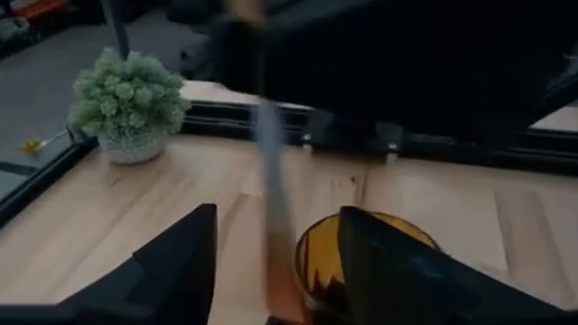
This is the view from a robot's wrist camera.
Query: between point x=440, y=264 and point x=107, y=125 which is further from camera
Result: Comparing how far point x=440, y=264 and point x=107, y=125 are from the camera, the farther is point x=107, y=125.
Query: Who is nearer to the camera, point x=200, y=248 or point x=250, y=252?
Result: In the depth comparison of point x=200, y=248 and point x=250, y=252, the closer one is point x=200, y=248.
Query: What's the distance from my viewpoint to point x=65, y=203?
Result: Point x=65, y=203 appears at a camera distance of 19.3 inches.
